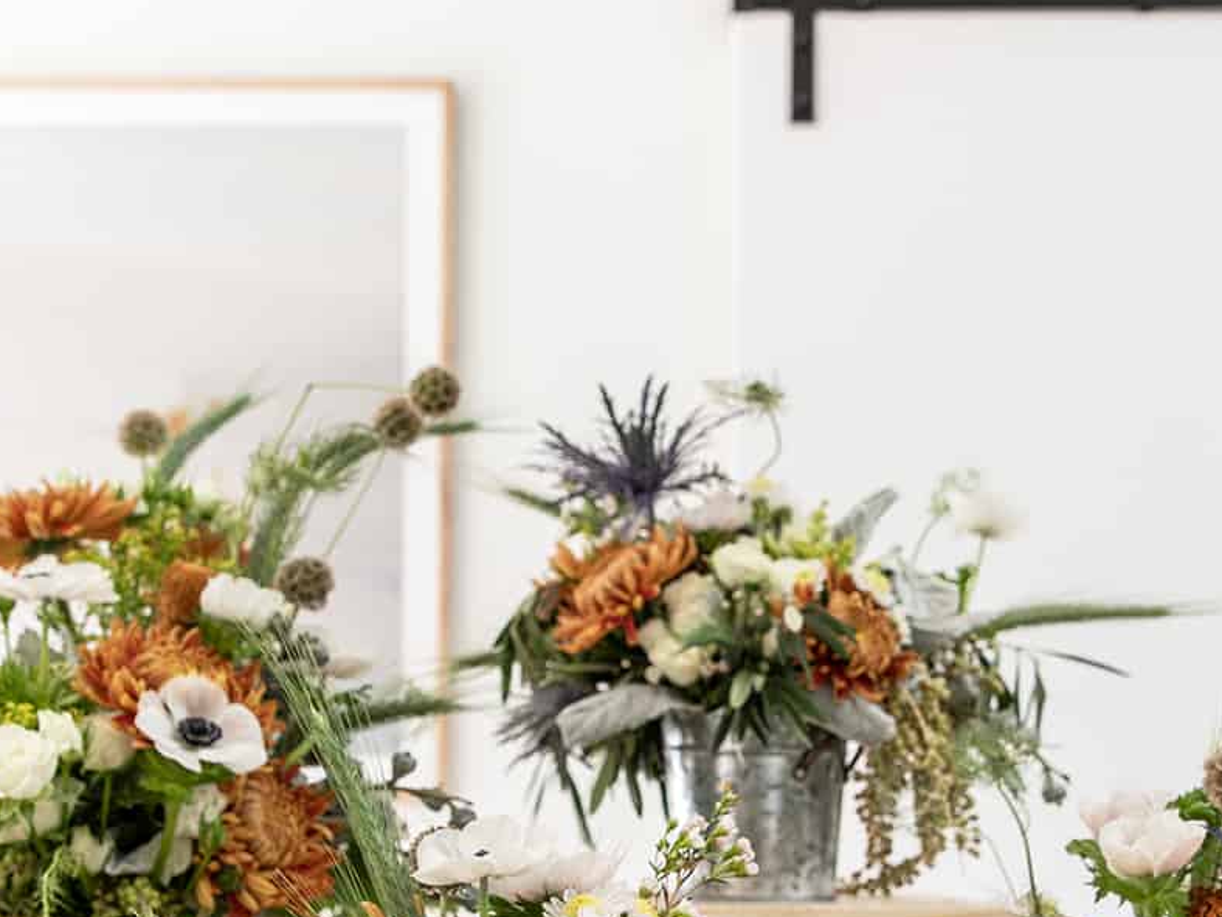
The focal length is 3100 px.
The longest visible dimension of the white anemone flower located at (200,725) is 0.07 m.
